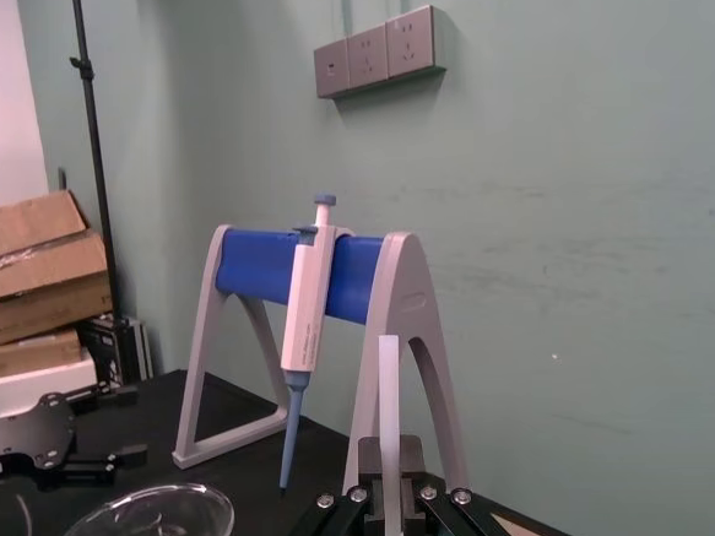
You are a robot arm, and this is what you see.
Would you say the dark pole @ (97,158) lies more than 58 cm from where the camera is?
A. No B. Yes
B. Yes
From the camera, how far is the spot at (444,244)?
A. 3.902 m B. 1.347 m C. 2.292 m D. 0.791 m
D. 0.791 m
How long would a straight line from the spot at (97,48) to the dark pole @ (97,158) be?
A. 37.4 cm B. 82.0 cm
B. 82.0 cm
